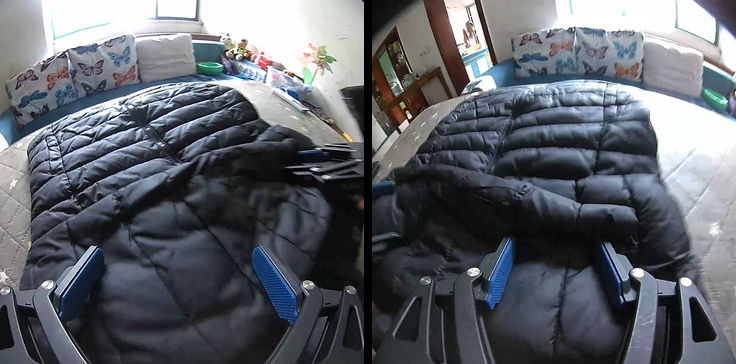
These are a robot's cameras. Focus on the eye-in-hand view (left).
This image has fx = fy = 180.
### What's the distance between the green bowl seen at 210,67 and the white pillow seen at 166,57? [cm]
~45.7 cm

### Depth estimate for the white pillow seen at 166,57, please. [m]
The white pillow seen at 166,57 sits about 1.369 m away.

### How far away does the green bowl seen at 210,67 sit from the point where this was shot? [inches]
60.3 in from the camera.

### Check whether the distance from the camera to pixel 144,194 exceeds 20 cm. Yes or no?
No

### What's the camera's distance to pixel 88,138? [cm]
Looks like 23.5 cm.

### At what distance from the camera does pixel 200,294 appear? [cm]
Approximately 10.3 cm.

